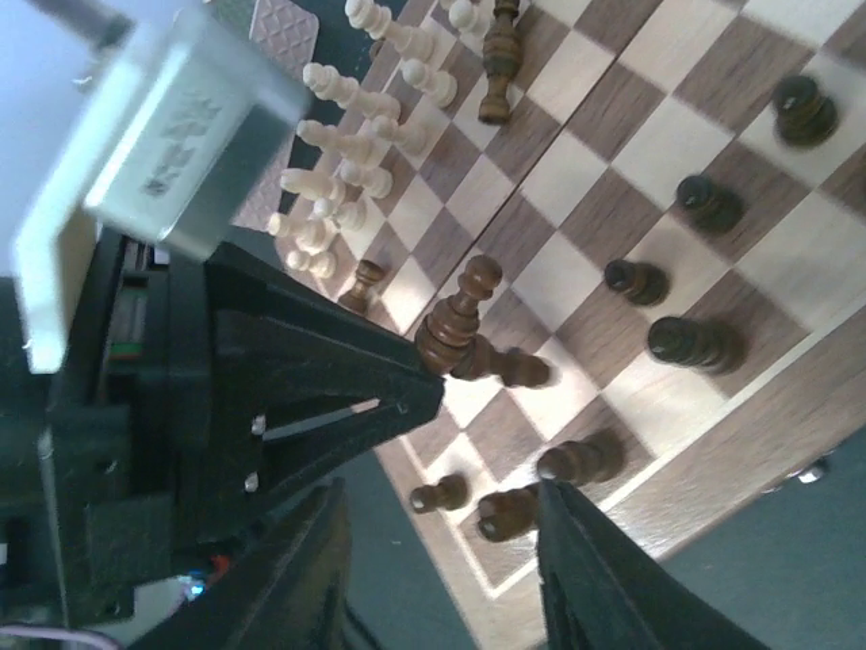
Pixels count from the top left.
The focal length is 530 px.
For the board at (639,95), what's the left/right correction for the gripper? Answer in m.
Right 0.073 m

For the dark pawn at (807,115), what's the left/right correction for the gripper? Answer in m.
Right 0.099 m

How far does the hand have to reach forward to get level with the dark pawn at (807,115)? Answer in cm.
8.4 cm

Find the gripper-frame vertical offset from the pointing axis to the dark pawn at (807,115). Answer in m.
Up 0.061 m

